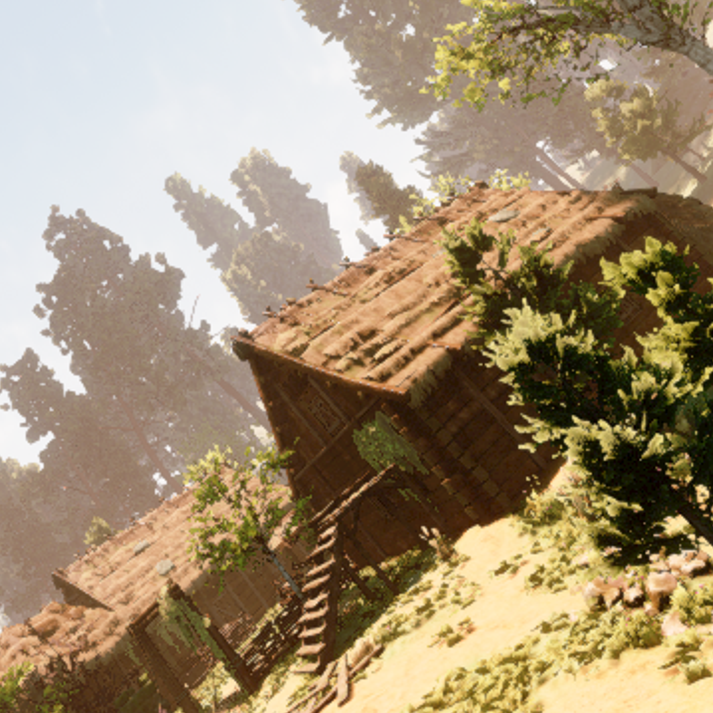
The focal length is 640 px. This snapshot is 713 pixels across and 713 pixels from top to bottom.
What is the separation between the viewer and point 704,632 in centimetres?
748

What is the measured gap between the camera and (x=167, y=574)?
30.3m

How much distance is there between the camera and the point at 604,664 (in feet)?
26.7

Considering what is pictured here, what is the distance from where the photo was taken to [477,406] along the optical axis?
54.0 ft

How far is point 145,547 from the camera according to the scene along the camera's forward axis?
3208 centimetres

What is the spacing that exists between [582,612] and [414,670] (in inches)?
122

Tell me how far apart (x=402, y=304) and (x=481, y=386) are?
3.54m

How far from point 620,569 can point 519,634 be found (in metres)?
4.89

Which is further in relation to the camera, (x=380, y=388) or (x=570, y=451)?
(x=380, y=388)

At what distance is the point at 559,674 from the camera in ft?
27.6

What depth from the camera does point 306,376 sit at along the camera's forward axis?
1788 cm

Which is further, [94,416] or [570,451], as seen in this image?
[94,416]

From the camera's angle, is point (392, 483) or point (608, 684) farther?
point (392, 483)

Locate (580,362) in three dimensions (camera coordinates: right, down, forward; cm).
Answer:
(201, 4, 637)

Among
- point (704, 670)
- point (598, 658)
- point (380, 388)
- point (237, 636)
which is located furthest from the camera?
point (237, 636)

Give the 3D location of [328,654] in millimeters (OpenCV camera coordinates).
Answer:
(-707, 6279, 13849)

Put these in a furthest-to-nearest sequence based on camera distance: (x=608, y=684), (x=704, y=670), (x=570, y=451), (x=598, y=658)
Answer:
(x=598, y=658) → (x=608, y=684) → (x=704, y=670) → (x=570, y=451)

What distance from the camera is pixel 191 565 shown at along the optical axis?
3083 centimetres

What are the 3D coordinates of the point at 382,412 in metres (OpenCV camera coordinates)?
(0.51, 1.36, 16.35)

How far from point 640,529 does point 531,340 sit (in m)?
1.83

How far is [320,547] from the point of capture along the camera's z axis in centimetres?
1571

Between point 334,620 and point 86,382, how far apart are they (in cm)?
6920

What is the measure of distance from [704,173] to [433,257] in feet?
149
